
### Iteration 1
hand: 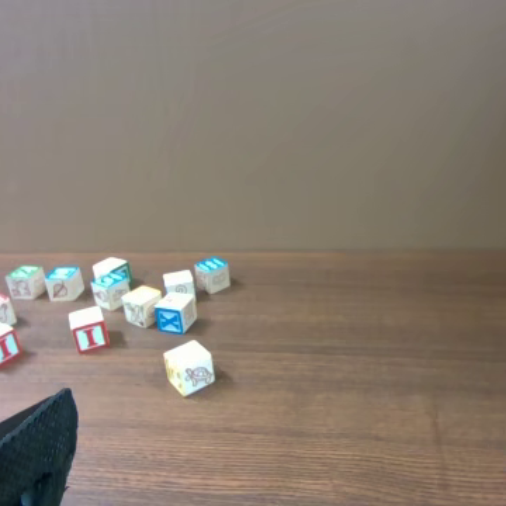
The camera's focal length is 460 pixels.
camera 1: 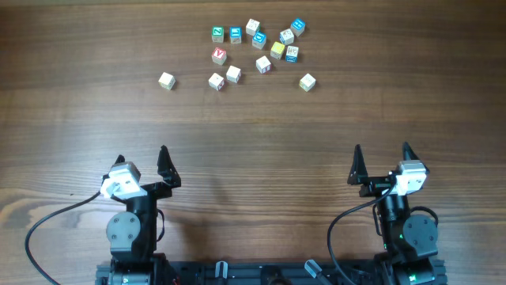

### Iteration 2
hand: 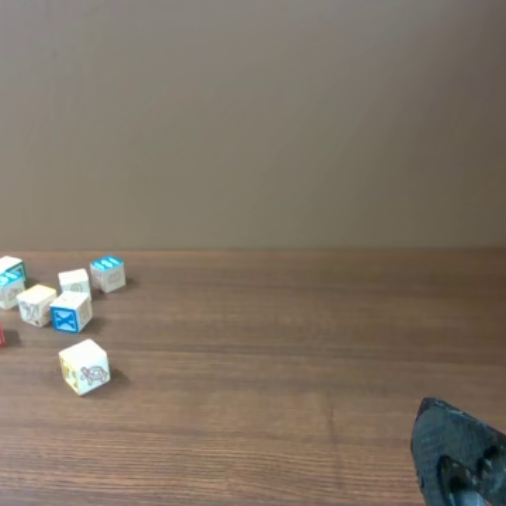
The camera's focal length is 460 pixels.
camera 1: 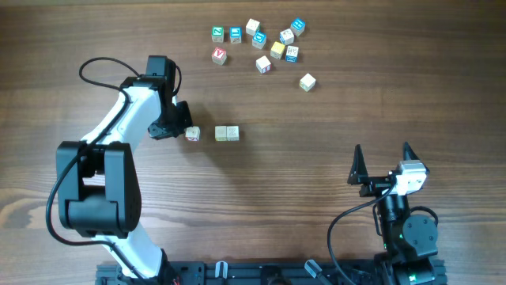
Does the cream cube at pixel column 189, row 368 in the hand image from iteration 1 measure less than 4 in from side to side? yes
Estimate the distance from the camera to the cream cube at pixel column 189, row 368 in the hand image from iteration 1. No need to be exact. Approximately 15 in.
